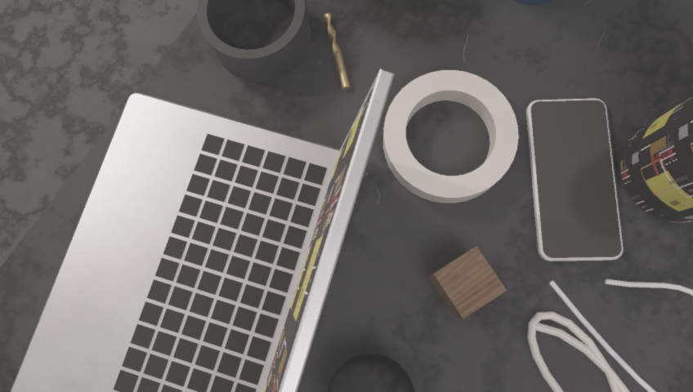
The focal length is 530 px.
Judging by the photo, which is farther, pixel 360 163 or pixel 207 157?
pixel 207 157

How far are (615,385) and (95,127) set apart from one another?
3.604 ft

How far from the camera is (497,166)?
0.44 metres

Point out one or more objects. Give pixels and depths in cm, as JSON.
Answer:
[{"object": "laptop", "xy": [199, 255], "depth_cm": 44.9}, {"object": "block", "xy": [467, 283], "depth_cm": 40.9}]

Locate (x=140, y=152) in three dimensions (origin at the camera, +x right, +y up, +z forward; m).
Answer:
(-0.181, 0.039, 0.470)

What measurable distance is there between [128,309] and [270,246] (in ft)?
0.42

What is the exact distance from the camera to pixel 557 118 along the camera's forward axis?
46.5cm

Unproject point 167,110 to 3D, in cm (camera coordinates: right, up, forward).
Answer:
(-16.0, 7.6, 47.7)

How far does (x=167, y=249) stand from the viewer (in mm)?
451

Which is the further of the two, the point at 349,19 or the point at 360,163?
the point at 349,19

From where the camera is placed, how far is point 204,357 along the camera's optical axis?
0.43 meters

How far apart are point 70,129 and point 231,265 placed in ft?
2.94

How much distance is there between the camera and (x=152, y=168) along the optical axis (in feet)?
1.53

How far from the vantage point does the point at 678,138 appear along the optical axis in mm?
371

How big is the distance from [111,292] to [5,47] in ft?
3.41

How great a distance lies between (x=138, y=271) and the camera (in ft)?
1.47

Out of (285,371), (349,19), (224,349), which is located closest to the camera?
(285,371)

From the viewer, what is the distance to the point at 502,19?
494mm
